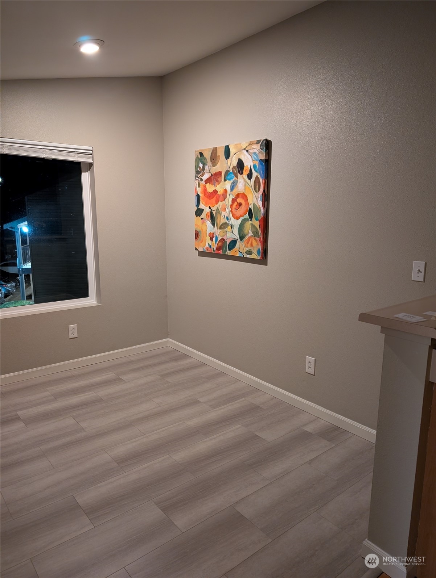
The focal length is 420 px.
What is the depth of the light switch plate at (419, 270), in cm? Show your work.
Edge pixels: (419, 261), (417, 281)
Physical span ~ 11.0 cm
Span in the image = sqrt((419 - 417)**2 + (281 - 261)**2) = 20 px
Distance = focal length * physical span / span in the image = 420 * 11.0 / 20 = 231.0 cm
